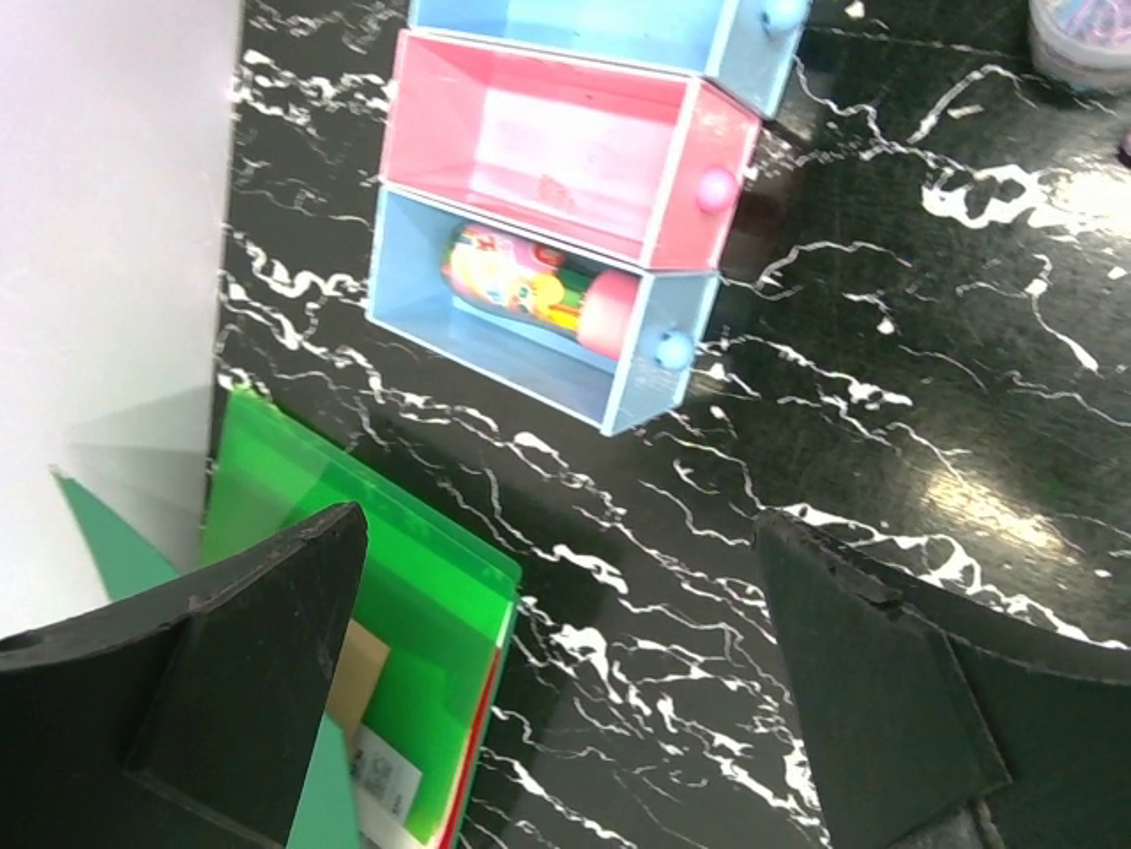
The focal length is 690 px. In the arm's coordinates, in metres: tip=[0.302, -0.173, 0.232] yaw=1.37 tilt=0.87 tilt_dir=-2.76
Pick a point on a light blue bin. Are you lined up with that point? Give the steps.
Light blue bin: pixel (614, 397)
Going straight down, the gripper lands at: (812, 409)
Error right in the image ≈ -0.070 m
Error up in the image ≈ 0.007 m
Image right, in the arm's axes = (cos(yaw), sin(yaw)) = (cos(1.37), sin(1.37)) = (0.199, 0.980)
Image up, in the arm's axes = (-sin(yaw), cos(yaw)) = (-0.980, 0.199)
Move = error right × image right + error up × image up = -0.070 × (0.199, 0.980) + 0.007 × (-0.980, 0.199) = (-0.021, -0.067) m
New position = tip + move = (0.302, -0.173) + (-0.021, -0.067) = (0.281, -0.240) m
Distance to move = √((-0.021)² + (-0.067)²) = 0.070 m
Lined up (within 0.02 m)? 0.070 ≥ 0.02, so no
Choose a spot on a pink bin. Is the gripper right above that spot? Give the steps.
Pink bin: pixel (619, 160)
Going straight down, the gripper lands at: (812, 409)
Error right in the image ≈ -0.106 m
Error up in the image ≈ 0.123 m
Image right, in the arm's axes = (cos(yaw), sin(yaw)) = (cos(1.37), sin(1.37)) = (0.199, 0.980)
Image up, in the arm's axes = (-sin(yaw), cos(yaw)) = (-0.980, 0.199)
Move = error right × image right + error up × image up = -0.106 × (0.199, 0.980) + 0.123 × (-0.980, 0.199) = (-0.142, -0.079) m
New position = tip + move = (0.302, -0.173) + (-0.142, -0.079) = (0.160, -0.252) m
Distance to move = √((-0.142)² + (-0.079)²) = 0.162 m
Lined up (within 0.02 m)? 0.162 ≥ 0.02, so no
